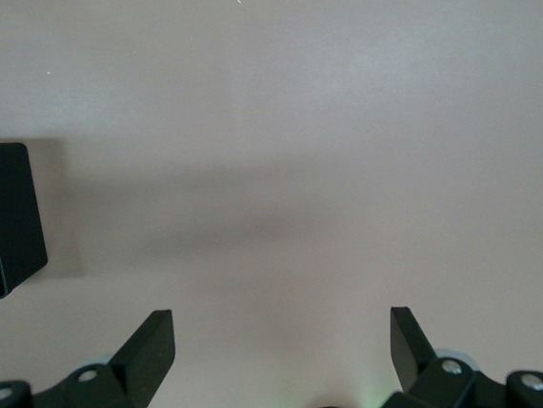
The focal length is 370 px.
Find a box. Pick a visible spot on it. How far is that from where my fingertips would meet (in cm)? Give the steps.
Where the fingertips would meet: pixel (282, 315), depth ≈ 16.4 cm
Box: pixel (18, 216), depth ≈ 58.7 cm
Ahead = object depth - fingertip depth = 58.7 - 16.4 = 42.3 cm
Right of the fingertips ≈ -45.4 cm
Down from the fingertips ≈ -0.2 cm
Distance = √(ahead² + right² + down²) = √(42.3² + (-45.4)² + (-0.2)²) = 62.1 cm
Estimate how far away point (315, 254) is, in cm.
64.4
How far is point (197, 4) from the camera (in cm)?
56.9
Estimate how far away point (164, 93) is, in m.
0.599
